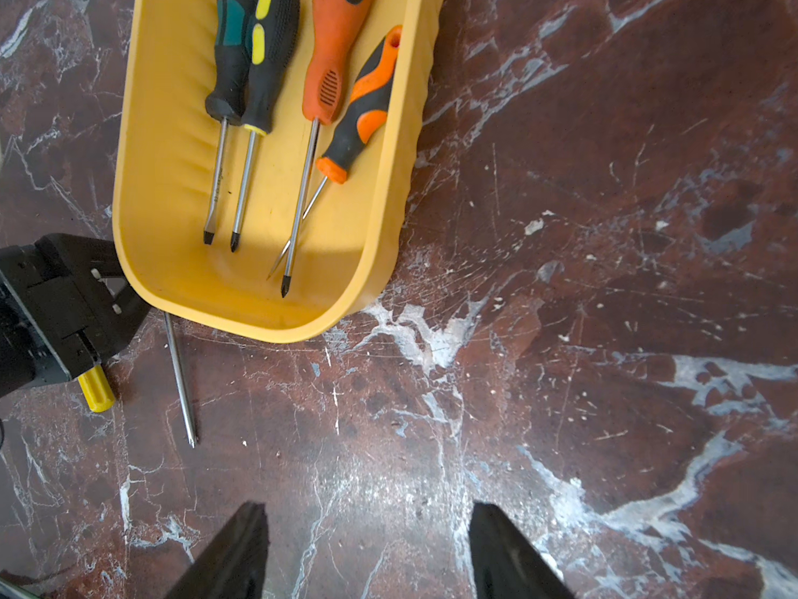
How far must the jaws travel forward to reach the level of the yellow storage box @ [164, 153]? 17.4cm
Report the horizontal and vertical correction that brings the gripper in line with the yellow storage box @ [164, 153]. 12.4cm left / 6.9cm up
